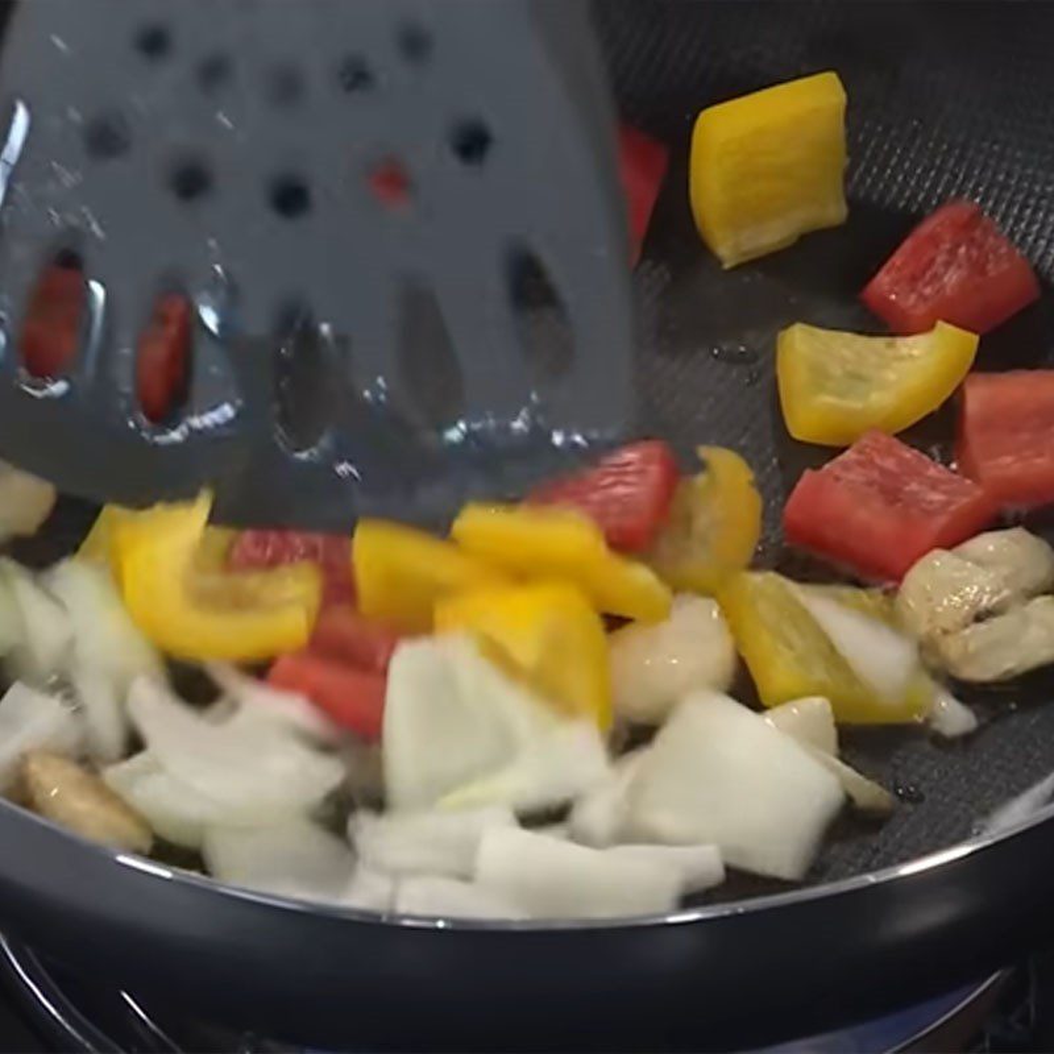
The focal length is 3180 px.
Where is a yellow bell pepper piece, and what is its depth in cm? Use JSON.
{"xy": [561, 556], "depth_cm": 47.4}
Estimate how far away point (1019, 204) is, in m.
0.570
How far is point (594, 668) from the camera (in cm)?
46.8
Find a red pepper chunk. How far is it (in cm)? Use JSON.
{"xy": [883, 509], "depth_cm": 50.9}
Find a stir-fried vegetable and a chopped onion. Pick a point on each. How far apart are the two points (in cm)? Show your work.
Stir-fried vegetable: at (770, 167), depth: about 56.1 cm
Chopped onion: at (733, 789), depth: about 46.4 cm
Gap across the image: about 10.2 cm
Depth gap = 56.1 - 46.4 = 9.7 cm
Straight-line distance = sqrt(gap across the image^2 + depth gap^2) = sqrt(10.2^2 + 9.7^2) = 14.1 cm
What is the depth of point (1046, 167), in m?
0.571
